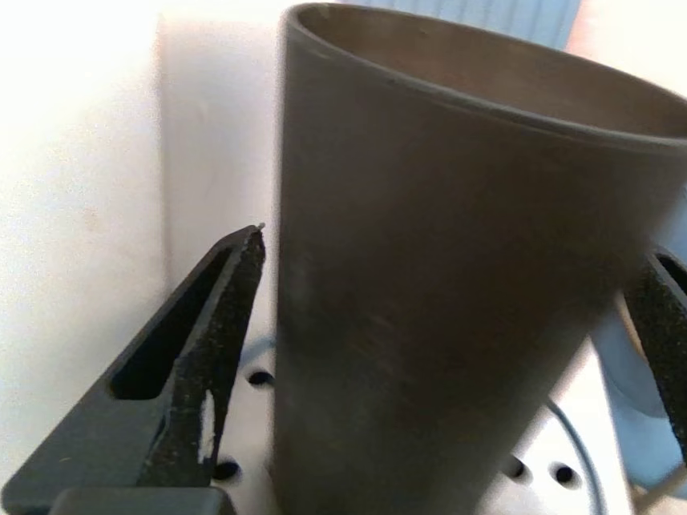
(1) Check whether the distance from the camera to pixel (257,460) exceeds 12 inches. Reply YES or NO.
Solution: NO
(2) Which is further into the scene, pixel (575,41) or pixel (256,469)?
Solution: pixel (575,41)
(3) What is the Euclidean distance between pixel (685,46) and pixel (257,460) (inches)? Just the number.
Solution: 45.8
